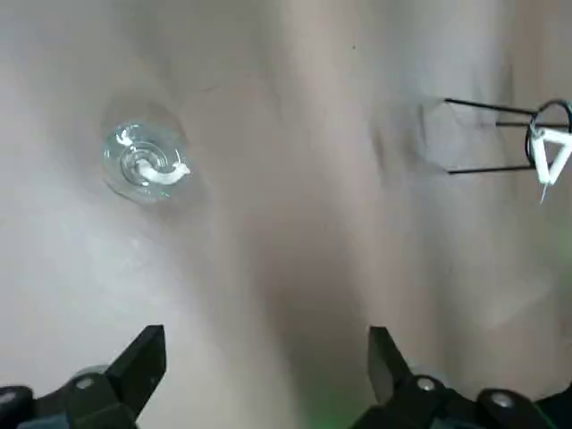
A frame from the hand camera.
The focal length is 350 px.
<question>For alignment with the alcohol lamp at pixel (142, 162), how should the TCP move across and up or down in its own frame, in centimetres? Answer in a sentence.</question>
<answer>Shift 15.2 centimeters left and 8.4 centimeters up.</answer>
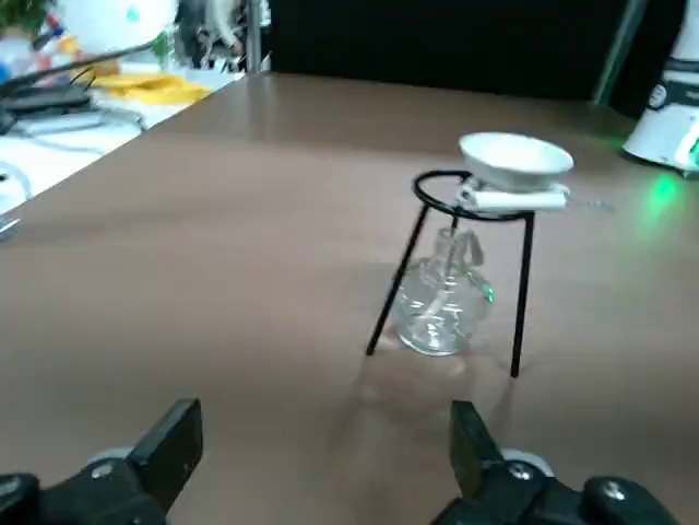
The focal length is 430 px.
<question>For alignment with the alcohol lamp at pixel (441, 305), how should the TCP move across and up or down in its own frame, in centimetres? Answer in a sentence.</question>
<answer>Shift 7.3 centimeters right and 0.2 centimeters up.</answer>
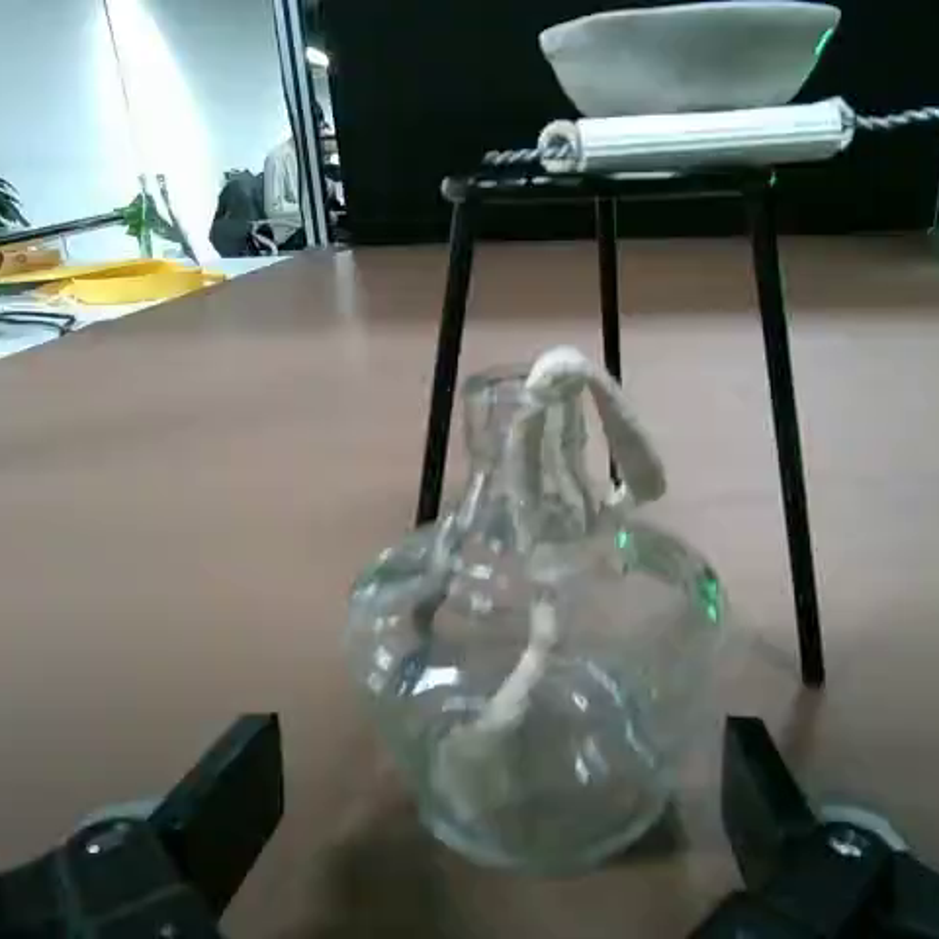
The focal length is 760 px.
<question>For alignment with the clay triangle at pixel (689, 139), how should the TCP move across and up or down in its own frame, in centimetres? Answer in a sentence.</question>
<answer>Shift 3.7 centimeters right and 12.0 centimeters up.</answer>
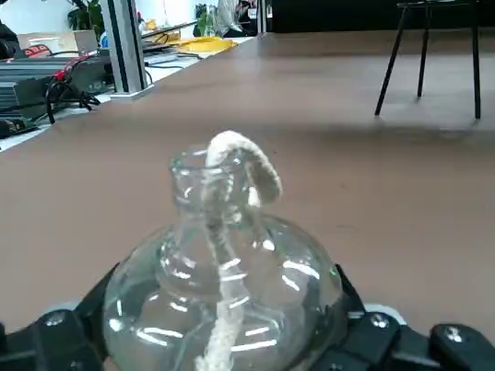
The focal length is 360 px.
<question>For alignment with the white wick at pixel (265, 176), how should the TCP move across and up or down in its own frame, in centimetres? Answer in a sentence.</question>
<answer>Shift 1.4 centimeters right and 4.5 centimeters up.</answer>
